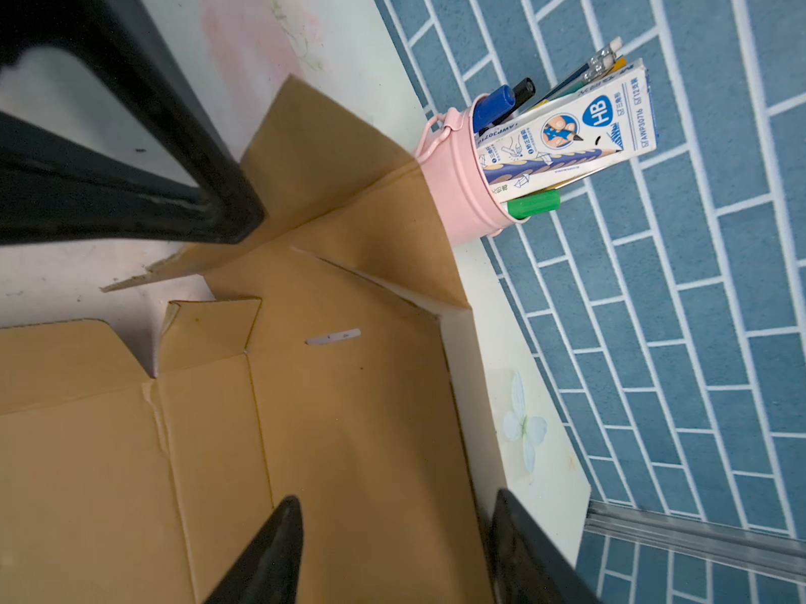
Question: For someone facing the lens head-on, which arm, right or left, would have to reach across their body to touch the cardboard at (96, 483)?
Answer: left

Question: Which border of the frame, right or left, lies furthest from the cardboard at (96, 483)?
Answer: right

